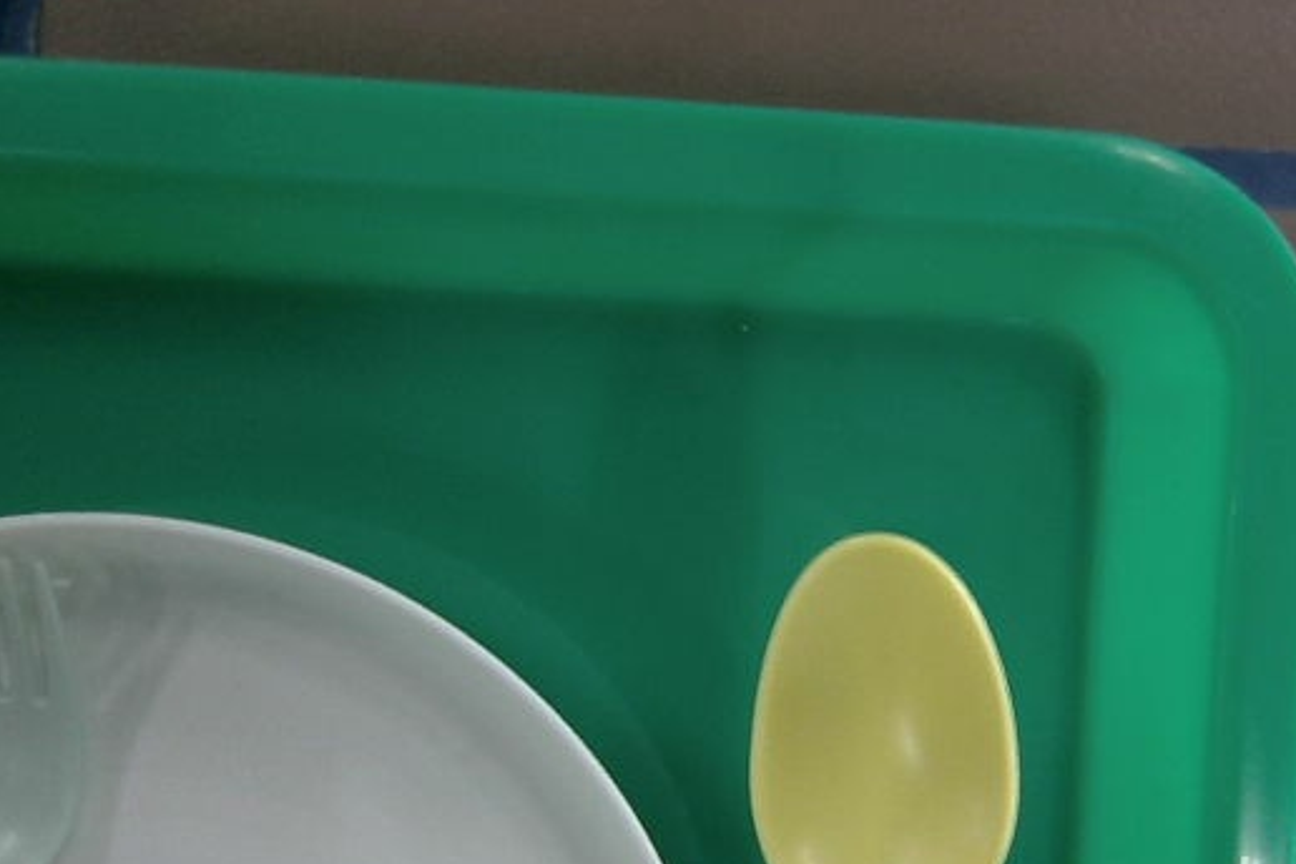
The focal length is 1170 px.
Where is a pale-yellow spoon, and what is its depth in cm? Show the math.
Position in the image: (885, 747)
Edges: (752, 815), (1018, 815)
Apparent span = 1018 − 752 = 266 px
True span ≈ 3.4 cm
Distance = focal length × true span / apparent span = 1170 × 3.4 / 266 = 15.0 cm
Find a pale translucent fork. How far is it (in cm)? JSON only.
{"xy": [18, 722], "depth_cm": 18.2}
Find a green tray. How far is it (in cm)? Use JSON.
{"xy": [1186, 521], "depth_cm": 18.3}
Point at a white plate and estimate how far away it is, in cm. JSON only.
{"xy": [335, 847], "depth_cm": 18.9}
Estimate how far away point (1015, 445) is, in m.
0.200
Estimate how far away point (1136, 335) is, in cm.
19.0
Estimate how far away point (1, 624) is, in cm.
18.1
